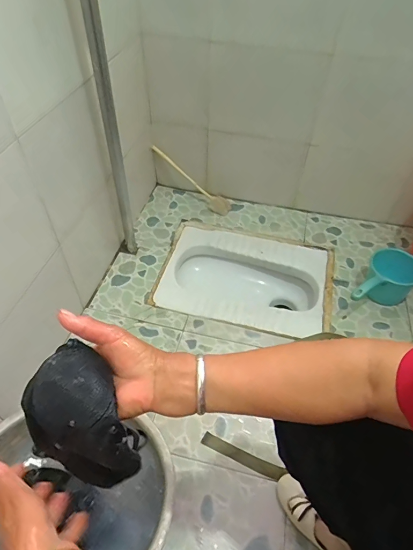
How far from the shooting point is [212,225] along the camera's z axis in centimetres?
126.5

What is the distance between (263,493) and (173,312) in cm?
48.5

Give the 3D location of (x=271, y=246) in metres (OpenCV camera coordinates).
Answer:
(0.216, -0.093, 1.177)

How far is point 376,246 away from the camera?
1182 millimetres

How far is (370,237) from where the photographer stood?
1.213 m

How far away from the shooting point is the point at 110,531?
0.597 metres

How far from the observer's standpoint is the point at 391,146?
1.020 m

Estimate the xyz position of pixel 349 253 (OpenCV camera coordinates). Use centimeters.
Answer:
(47.5, -7.0, 117.7)

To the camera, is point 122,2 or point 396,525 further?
point 122,2

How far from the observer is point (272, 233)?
1.230 metres

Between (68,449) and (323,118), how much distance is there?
1078 mm

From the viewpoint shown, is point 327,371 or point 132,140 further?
point 132,140

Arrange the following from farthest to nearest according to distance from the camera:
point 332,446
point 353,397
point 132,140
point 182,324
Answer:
point 132,140 > point 182,324 > point 332,446 > point 353,397

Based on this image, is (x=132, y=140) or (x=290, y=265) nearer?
(x=290, y=265)

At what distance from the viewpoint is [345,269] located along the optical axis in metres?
1.095

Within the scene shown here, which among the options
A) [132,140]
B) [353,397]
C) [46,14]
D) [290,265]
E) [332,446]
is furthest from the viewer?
[132,140]

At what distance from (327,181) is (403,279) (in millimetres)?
524

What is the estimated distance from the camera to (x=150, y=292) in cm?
104.3

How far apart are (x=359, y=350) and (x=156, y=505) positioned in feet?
1.639

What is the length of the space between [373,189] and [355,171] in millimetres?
130

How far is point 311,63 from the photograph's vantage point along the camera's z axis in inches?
39.26

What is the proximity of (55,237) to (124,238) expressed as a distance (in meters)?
0.372

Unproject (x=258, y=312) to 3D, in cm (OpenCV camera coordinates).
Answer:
(14.8, 10.7, 101.7)
